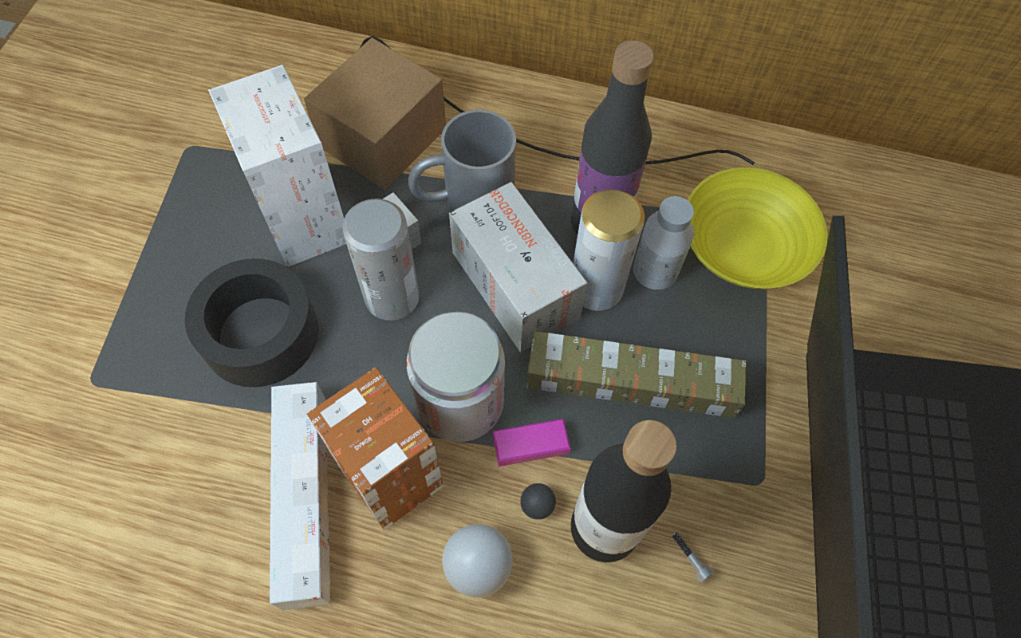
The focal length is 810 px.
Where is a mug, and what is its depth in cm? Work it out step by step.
Pixel: (471, 147)
Endpoints: (446, 124), (478, 197)
Size in the image = sqrt((478 - 446)**2 + (197 - 124)**2) = 80 px
Actual size ~ 7.6 cm
Depth = focal length * actual size / size in the image = 810 * 7.6 / 80 = 77.0 cm
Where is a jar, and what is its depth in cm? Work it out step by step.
Pixel: (457, 376)
Endpoints: (408, 376), (504, 376)
Size in the image = 504 - 408 = 96 px
Actual size ~ 7.7 cm
Depth = focal length * actual size / size in the image = 810 * 7.7 / 96 = 65.0 cm
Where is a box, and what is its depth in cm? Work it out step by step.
Pixel: (637, 374)
Endpoints: (529, 359), (745, 390)
Size in the image = sqrt((745 - 529)**2 + (390 - 359)**2) = 218 px
Actual size ~ 19.2 cm
Depth = focal length * actual size / size in the image = 810 * 19.2 / 218 = 71.3 cm
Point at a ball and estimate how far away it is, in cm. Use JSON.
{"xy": [538, 501], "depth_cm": 67.5}
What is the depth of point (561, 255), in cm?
73.1
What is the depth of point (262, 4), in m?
1.241
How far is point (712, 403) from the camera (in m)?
0.717
